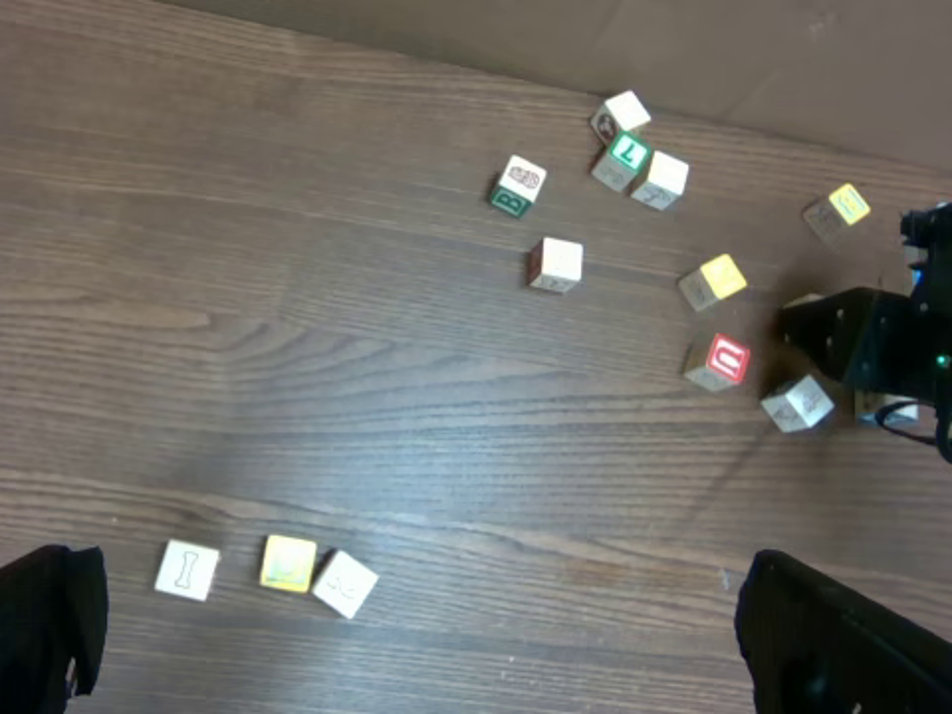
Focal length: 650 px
What is the lateral distance, with direction, from the gripper tips to the acorn-marked cube at pixel column 512, row 197?
Options: right: 87 mm | left: 87 mm
right: 87 mm
How far do I need to slide sideways to line up with the plain pale cube at pixel column 346, row 582?
Options: left: 32 mm | right: 32 mm
left: 32 mm
Looking at the image, is the yellow-faced cube at pixel column 288, row 552 situated on the gripper's left or right?
Options: left | right
left
What distance along the pointing axis separates the jaws from the acorn-marked cube at pixel column 512, row 197?
Options: 633 mm | 425 mm
425 mm
Going 500 mm along the direction the fingers point: short of the yellow-faced cube at pixel column 288, row 552 still?
Options: Yes | No
No
